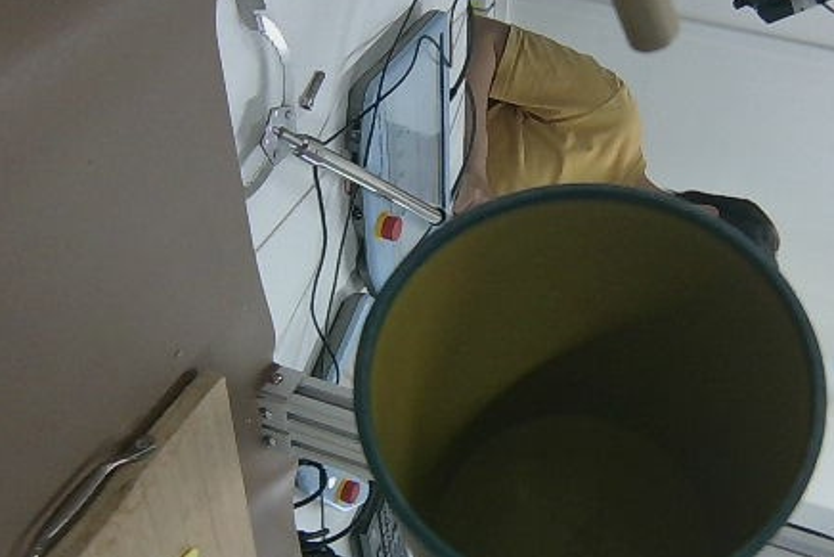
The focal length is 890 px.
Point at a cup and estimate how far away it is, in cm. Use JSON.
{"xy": [590, 399], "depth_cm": 20.7}
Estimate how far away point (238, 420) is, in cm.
61.6
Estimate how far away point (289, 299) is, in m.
0.897
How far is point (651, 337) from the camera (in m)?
0.184
